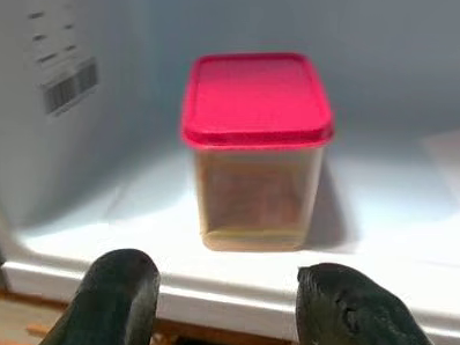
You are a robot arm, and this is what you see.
> I'm curious how long the container is.
I'd put the container at 0.097m.
> distance camera the container
The camera is 0.177m from the container.
> How wide does the container measure?
Somewhere near 0.050m.
